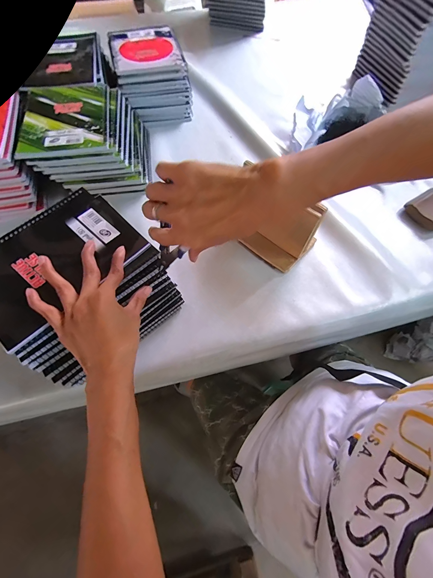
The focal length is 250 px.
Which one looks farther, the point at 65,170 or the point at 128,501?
the point at 65,170

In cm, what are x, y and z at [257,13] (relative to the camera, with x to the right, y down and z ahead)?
(14.0, -93.0, 85.4)

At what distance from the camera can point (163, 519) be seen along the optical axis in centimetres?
96.4

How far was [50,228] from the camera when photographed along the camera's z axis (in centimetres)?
34.0

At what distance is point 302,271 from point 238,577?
2.821ft

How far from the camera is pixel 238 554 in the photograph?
80.8cm

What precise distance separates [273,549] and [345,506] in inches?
9.37

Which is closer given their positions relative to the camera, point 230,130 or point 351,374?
point 351,374

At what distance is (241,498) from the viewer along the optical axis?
42.1cm

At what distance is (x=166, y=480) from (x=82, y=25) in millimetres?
1983

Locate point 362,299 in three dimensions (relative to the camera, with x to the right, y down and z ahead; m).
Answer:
(0.246, 0.018, 0.426)

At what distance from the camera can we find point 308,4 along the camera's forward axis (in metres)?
0.934

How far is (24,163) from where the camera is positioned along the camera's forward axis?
0.440 m

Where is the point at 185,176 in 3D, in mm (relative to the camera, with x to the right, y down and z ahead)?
(-27, -98, 220)

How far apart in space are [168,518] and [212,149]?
128.4 centimetres

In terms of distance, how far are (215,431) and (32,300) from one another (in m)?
0.389

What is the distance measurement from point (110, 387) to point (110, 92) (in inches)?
22.85

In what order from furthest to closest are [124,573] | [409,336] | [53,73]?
1. [409,336]
2. [53,73]
3. [124,573]

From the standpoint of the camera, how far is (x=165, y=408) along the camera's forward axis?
103.1 centimetres

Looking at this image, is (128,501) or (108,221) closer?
(128,501)

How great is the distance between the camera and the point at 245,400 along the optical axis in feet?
1.735

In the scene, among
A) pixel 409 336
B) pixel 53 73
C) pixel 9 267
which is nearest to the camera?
pixel 9 267

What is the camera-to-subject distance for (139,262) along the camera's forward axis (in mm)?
327
